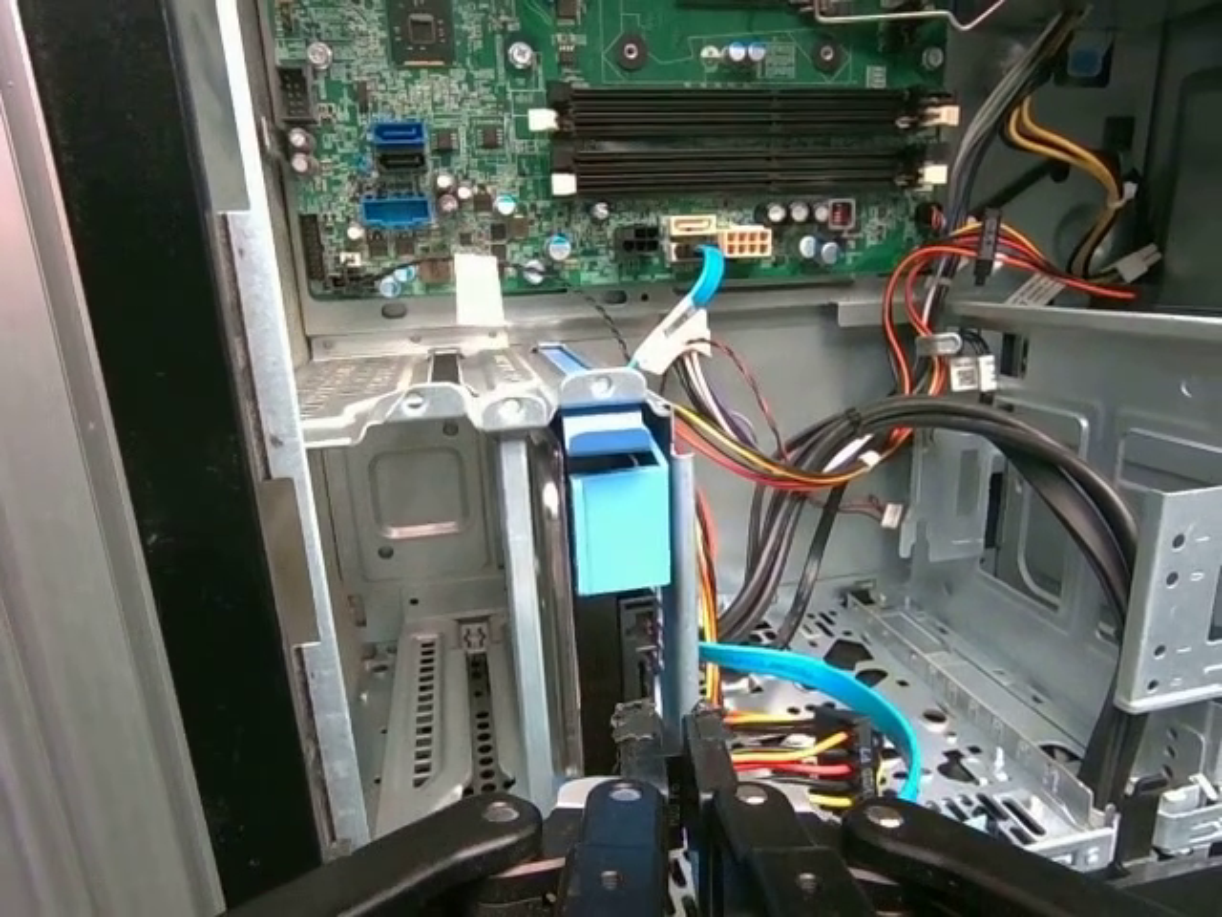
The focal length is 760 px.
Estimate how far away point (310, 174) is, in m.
0.26
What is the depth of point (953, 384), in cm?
29.4
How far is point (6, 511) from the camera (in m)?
0.28
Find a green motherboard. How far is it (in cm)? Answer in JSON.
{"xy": [541, 134], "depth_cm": 27.1}
